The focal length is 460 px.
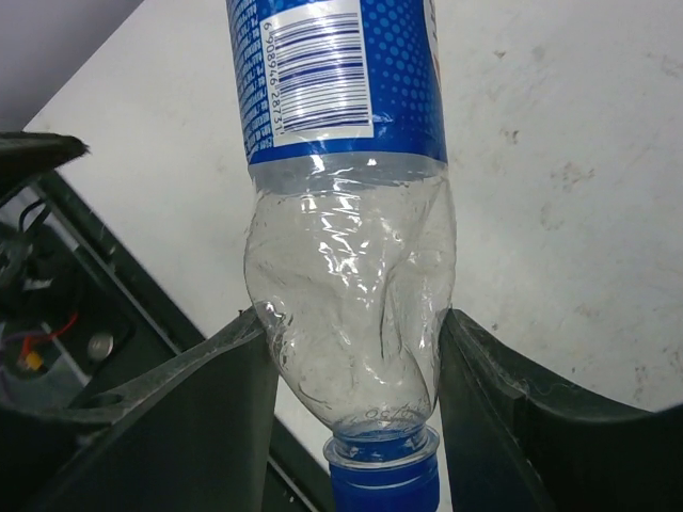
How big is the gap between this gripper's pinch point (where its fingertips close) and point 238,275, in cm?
35.4

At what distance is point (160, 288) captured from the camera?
50.8cm

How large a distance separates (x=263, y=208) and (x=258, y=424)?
5.4cm

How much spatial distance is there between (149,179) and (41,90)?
0.257 meters

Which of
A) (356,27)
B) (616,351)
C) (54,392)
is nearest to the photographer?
(356,27)

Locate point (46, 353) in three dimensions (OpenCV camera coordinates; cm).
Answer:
(-31.8, 10.5, 51.3)

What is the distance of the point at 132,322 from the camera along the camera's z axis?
50.0 cm

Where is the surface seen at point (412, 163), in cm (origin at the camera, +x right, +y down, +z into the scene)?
(1.7, -2.2, 11.0)

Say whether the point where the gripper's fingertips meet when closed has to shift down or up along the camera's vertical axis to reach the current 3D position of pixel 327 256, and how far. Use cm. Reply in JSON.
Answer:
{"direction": "up", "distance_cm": 1.8}

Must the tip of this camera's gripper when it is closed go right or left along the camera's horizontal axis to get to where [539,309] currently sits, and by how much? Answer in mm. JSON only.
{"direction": "right", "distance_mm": 167}

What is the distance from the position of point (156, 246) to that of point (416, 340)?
0.469 m

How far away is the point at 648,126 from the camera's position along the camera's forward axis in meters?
0.407

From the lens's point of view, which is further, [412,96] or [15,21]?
[15,21]

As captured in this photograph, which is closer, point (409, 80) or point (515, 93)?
point (409, 80)

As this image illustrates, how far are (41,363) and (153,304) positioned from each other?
0.455 ft

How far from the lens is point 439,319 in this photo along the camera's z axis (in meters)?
0.120

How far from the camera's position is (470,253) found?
42.4cm

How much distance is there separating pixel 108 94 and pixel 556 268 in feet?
1.889

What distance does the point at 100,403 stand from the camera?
72mm

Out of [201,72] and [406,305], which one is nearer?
[406,305]

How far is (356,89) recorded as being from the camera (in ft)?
0.341

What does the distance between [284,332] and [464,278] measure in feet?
1.075

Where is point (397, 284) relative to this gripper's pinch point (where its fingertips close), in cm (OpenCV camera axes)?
(0.8, -1.1, -3.9)

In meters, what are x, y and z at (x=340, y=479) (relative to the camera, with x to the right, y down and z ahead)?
(0.000, 0.056, 0.116)

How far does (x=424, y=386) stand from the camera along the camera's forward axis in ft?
0.376

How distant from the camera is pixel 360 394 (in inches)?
4.34

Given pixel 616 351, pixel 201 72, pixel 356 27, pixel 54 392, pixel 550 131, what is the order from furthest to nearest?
pixel 201 72 → pixel 54 392 → pixel 550 131 → pixel 616 351 → pixel 356 27
